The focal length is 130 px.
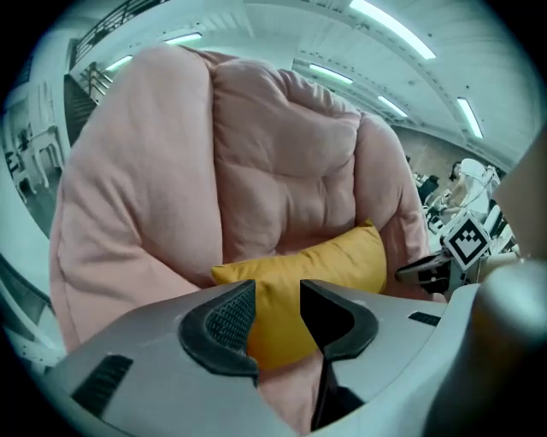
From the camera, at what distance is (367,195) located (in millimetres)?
305

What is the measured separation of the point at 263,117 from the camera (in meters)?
0.170

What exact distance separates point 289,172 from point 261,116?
0.110m

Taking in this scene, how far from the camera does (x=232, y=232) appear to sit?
0.645ft

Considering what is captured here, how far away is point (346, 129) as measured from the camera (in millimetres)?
238

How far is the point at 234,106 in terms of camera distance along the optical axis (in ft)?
0.495

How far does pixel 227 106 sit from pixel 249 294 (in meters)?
0.238

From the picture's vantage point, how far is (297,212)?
0.853 ft

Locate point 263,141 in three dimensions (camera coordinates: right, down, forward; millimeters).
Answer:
(-22, -121, 188)

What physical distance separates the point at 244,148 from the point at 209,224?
0.124 meters

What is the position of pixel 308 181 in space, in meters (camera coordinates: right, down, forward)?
(0.066, -0.077, 0.268)

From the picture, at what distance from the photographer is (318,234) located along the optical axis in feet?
0.992

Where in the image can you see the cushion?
[316, 274]

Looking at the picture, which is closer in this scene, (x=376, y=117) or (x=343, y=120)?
(x=343, y=120)

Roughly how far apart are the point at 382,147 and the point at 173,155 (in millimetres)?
447

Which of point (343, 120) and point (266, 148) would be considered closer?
point (266, 148)

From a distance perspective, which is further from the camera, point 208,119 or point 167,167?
point 208,119

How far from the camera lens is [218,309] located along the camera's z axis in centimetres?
5.6
